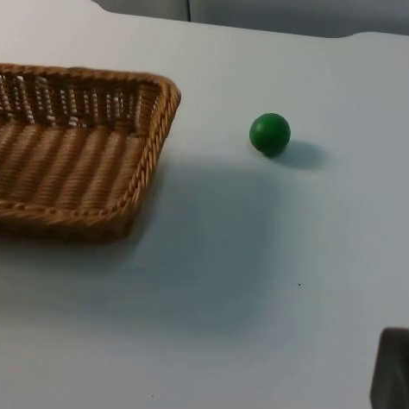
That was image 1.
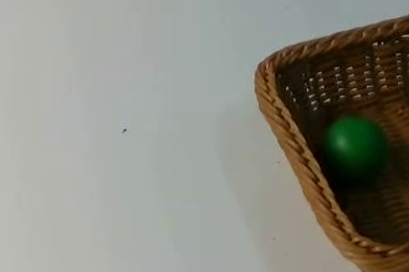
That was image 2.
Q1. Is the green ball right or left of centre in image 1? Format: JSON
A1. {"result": "right"}

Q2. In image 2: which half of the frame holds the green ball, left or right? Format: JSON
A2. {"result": "right"}

